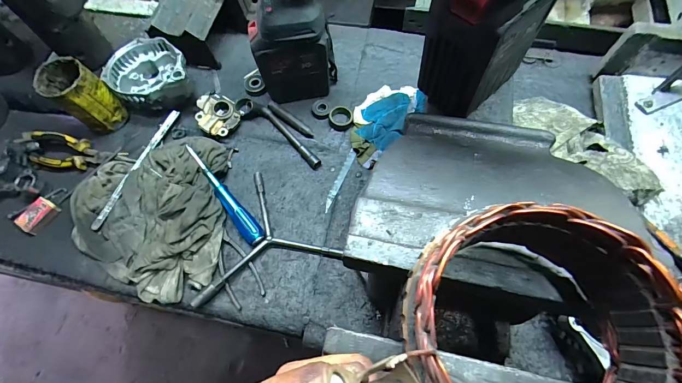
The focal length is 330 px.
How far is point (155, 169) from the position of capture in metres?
0.537

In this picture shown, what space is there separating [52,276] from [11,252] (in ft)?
0.273

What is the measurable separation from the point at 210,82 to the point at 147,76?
0.113 meters

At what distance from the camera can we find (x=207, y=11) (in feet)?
1.941

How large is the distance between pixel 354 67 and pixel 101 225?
51.2 cm

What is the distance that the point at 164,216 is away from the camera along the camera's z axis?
19.75 inches

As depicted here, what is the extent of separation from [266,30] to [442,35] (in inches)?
10.26

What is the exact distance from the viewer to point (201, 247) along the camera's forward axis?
1.575ft

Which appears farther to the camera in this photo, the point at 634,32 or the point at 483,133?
the point at 634,32

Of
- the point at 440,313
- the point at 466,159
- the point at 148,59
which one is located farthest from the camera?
the point at 148,59

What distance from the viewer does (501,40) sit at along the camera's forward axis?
0.286 metres

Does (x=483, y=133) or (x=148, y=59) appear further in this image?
(x=148, y=59)

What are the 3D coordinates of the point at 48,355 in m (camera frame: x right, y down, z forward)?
(-1.117, 0.629, 1.266)

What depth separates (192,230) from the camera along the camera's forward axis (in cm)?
47.2

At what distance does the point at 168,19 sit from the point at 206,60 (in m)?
0.089

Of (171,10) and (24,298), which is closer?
(171,10)

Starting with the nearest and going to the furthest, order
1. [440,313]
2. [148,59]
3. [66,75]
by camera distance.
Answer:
[440,313], [66,75], [148,59]

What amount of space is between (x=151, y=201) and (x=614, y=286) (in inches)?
22.27

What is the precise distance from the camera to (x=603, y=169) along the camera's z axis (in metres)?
0.419

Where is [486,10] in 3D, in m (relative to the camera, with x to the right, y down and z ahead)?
(0.120, -0.150, 0.274)

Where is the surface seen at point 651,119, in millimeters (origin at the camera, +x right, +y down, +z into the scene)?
(483, -112, 515)

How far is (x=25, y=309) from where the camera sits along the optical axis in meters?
1.340

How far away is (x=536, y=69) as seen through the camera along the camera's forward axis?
619 mm
